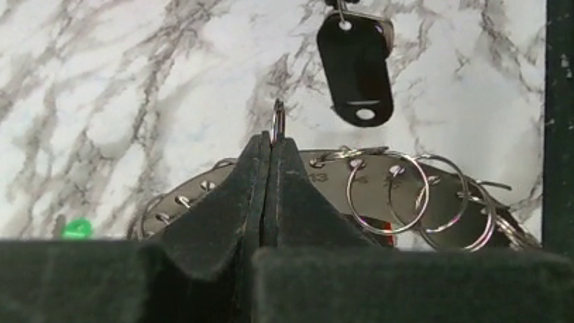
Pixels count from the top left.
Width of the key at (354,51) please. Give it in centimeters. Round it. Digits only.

2

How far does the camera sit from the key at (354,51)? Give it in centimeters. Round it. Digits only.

18

